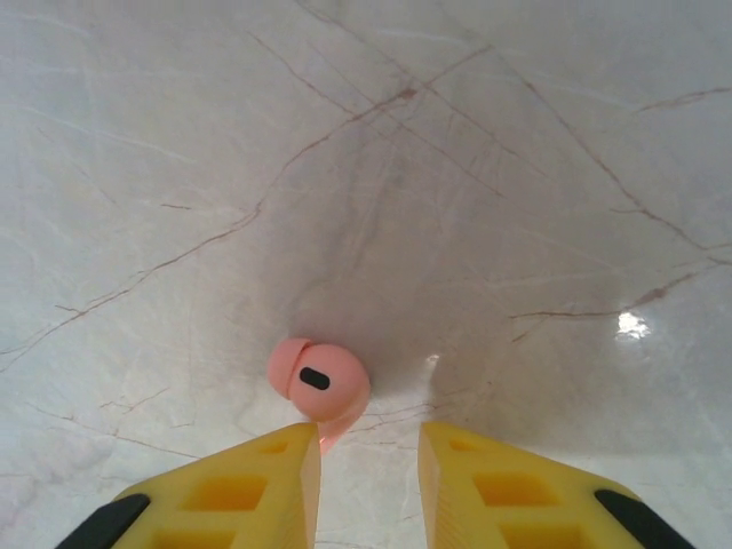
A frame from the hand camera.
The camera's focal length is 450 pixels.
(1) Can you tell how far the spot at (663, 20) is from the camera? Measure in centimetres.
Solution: 6.1 centimetres.
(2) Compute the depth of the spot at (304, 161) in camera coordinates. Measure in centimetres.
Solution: 8.2 centimetres.
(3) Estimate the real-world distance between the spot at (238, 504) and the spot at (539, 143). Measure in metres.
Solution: 0.075 metres.
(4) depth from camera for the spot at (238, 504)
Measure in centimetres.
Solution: 7.2 centimetres.
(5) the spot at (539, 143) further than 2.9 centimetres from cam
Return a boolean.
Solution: True
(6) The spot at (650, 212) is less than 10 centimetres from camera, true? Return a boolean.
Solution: True
